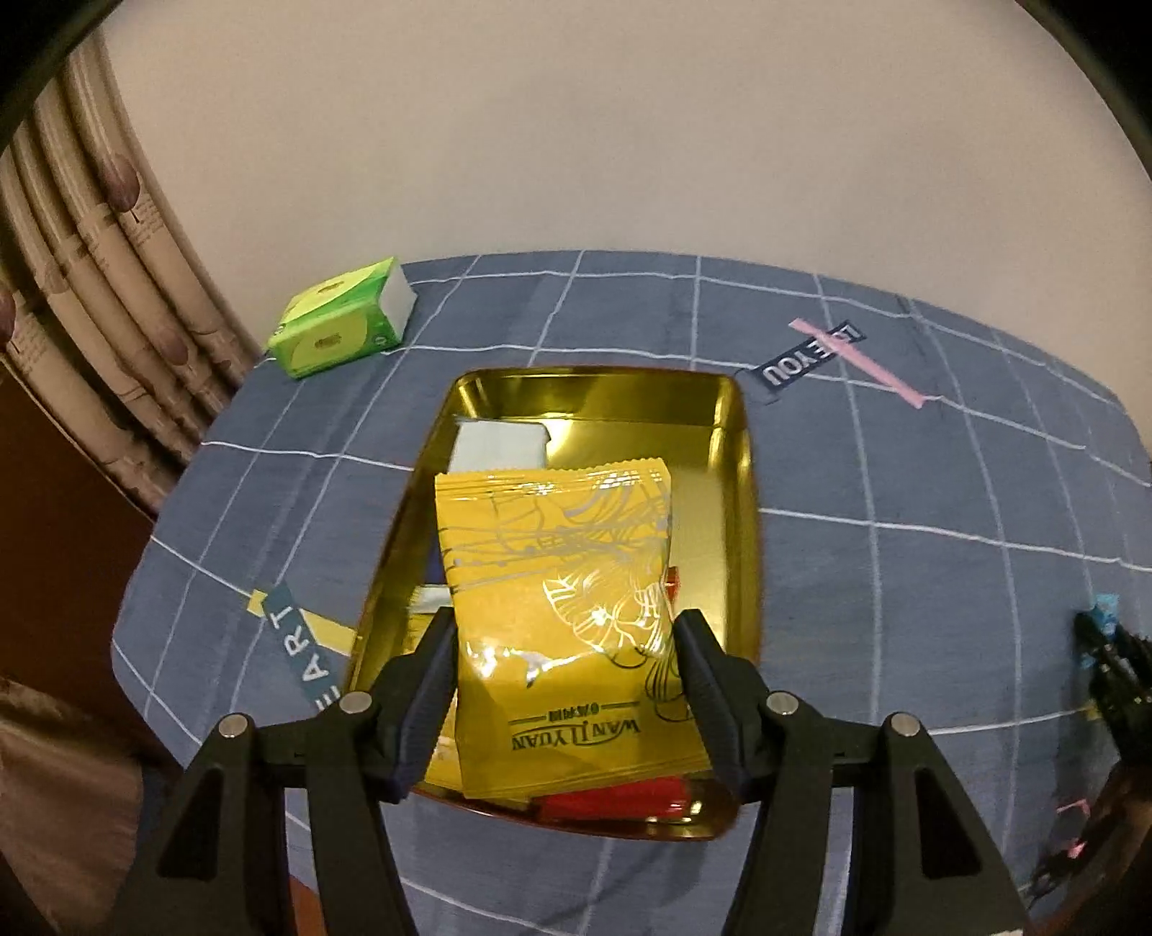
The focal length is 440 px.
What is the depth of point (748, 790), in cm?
6.0
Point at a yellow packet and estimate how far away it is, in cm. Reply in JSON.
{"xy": [554, 560], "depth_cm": 11.8}
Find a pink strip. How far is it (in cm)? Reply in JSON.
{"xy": [914, 397], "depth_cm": 27.0}
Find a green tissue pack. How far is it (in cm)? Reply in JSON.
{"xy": [350, 317], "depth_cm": 34.5}
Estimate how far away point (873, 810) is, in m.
0.049
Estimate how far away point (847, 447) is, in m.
0.258
